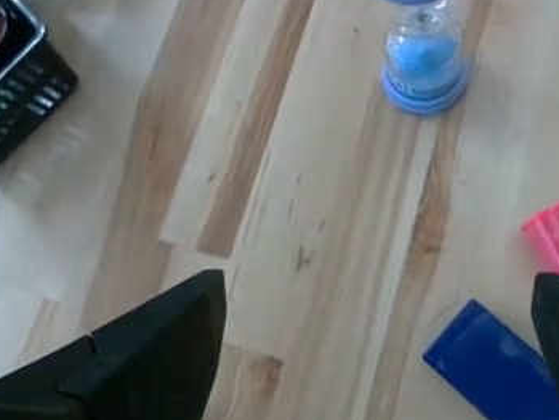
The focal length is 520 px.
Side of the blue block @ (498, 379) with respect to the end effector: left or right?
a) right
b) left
a
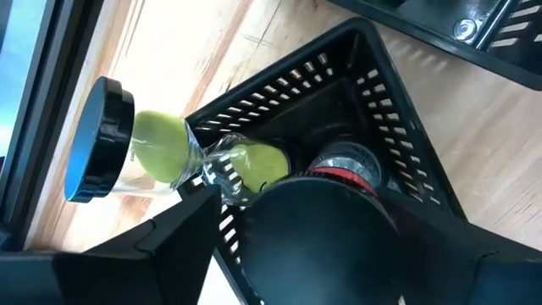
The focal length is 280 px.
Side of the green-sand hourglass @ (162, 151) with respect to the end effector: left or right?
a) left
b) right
a
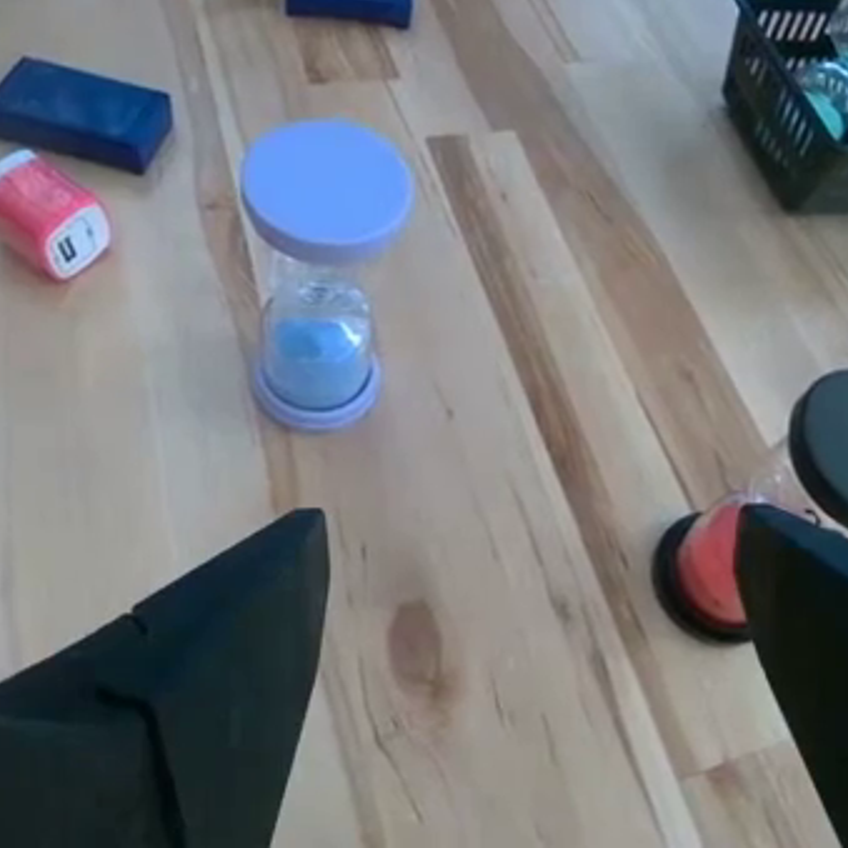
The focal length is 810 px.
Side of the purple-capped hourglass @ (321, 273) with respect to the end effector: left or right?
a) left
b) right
a
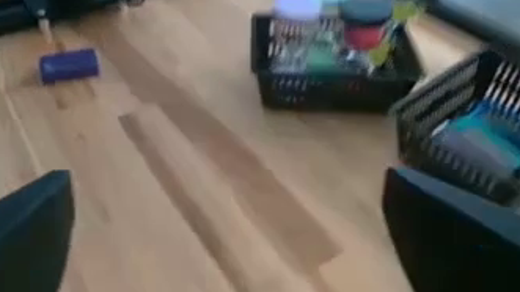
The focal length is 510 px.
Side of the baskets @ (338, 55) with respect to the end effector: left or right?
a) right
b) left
a
